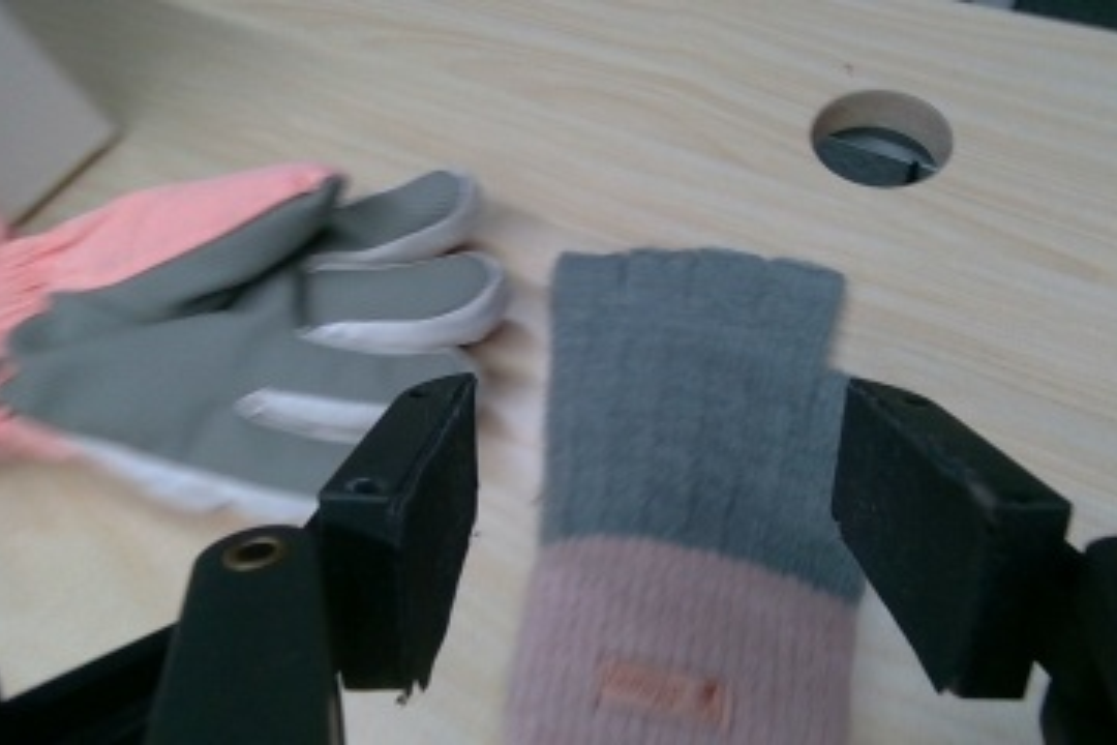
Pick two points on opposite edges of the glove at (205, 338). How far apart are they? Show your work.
Actual span ~ 13.5 cm
Opposite edges: (12, 330), (458, 350)
Span in pixels = sqrt((458 - 12)**2 + (350 - 330)**2) = 446 px
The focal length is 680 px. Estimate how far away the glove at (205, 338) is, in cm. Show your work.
Distance = focal length * actual span / span in pixels = 680 * 13.5 / 446 = 20.6 cm
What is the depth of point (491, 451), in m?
0.209
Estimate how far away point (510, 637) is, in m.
0.184
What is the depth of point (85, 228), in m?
0.213
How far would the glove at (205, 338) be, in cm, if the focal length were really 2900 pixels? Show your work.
Distance = focal length * actual span / span in pixels = 2900 * 13.5 / 446 = 87.8 cm
